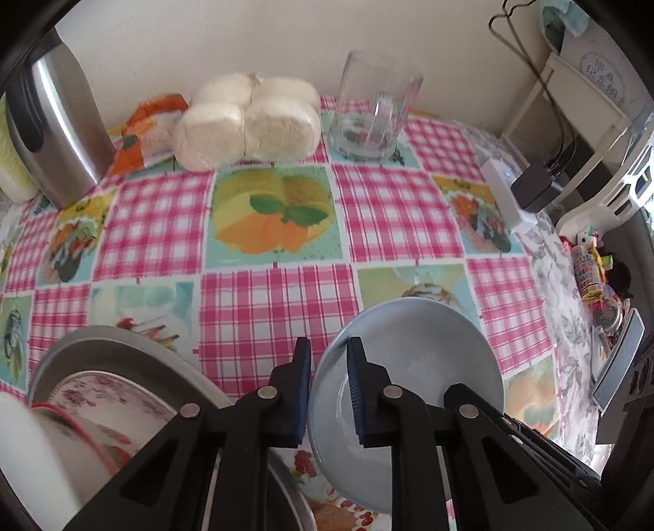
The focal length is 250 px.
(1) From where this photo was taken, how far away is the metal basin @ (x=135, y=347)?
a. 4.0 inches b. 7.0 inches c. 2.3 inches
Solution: a. 4.0 inches
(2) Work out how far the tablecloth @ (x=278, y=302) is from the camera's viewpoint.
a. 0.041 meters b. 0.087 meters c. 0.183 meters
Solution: c. 0.183 meters
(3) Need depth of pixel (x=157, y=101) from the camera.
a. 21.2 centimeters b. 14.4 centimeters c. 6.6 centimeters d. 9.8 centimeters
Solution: a. 21.2 centimeters
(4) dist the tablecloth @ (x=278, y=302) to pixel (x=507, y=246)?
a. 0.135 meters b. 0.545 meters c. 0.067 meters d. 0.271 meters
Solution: d. 0.271 meters
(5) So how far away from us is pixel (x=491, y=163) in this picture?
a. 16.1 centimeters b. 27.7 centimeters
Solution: b. 27.7 centimeters
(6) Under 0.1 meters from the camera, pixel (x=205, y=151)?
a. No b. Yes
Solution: a. No
